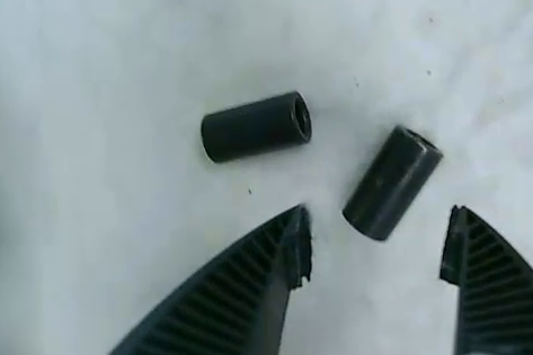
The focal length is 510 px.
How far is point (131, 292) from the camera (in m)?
0.21
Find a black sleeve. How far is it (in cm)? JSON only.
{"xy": [390, 184], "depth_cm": 16.7}
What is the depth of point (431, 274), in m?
0.18
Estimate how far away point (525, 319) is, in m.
0.09
